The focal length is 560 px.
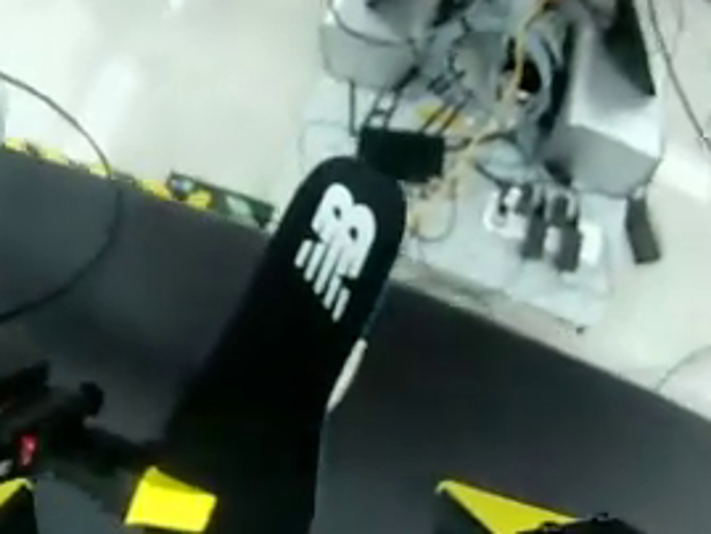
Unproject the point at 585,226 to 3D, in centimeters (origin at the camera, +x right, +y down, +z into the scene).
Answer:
(51.8, -9.1, 117.3)

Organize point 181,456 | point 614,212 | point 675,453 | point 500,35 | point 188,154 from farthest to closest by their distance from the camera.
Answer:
point 188,154
point 614,212
point 500,35
point 675,453
point 181,456

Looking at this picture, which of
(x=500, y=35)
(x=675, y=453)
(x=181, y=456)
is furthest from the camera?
(x=500, y=35)

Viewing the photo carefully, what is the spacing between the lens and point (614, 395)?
494mm

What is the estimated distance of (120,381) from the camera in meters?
0.502

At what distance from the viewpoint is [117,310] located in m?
0.518

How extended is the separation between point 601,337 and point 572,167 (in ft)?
1.322

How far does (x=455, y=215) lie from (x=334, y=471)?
2.679 ft

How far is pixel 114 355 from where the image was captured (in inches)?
20.00

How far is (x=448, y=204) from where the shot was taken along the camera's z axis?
3.973 feet

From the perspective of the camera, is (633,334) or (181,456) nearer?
(181,456)

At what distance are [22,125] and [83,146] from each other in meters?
0.257

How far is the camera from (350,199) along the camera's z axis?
10.64 inches

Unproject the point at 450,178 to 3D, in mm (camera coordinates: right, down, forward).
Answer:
(214, -193, 1215)

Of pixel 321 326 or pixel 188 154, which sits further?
pixel 188 154

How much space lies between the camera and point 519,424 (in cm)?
49.0

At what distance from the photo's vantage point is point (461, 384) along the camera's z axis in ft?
1.639

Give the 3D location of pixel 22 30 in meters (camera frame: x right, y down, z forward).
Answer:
(-1.076, -0.818, 1.509)

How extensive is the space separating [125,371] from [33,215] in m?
0.214

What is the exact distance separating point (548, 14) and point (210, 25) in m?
0.936

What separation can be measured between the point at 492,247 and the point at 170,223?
0.813 m

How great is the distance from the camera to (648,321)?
1265 millimetres

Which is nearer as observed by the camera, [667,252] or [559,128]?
[559,128]
